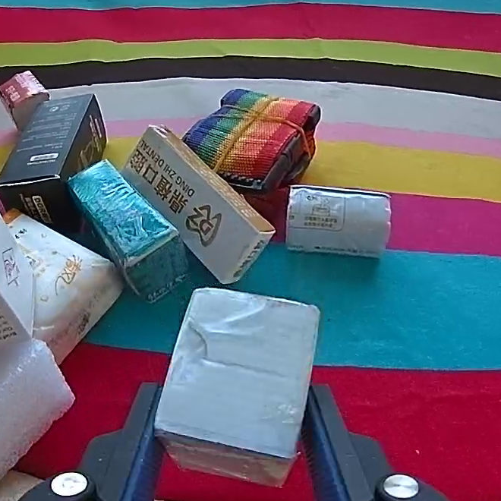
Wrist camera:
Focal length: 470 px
Which is at a greater distance from the camera, the black box or the teal foil pack? Tell me briefly.
the black box
Before the grasp: does the teal foil pack fit within a 0.01 m grip aperture? (Y/N)
N
